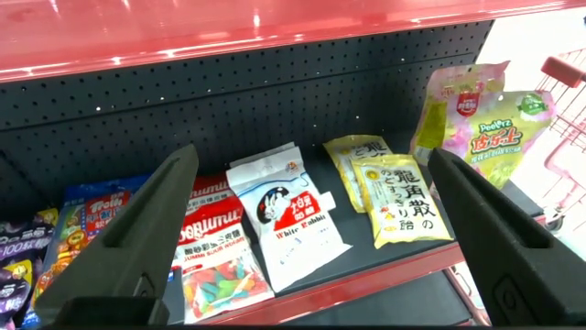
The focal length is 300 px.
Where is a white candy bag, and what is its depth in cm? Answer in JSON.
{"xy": [271, 184], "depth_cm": 52.3}
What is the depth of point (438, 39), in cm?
57.8
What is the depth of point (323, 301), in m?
0.476
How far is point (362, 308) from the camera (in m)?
0.803
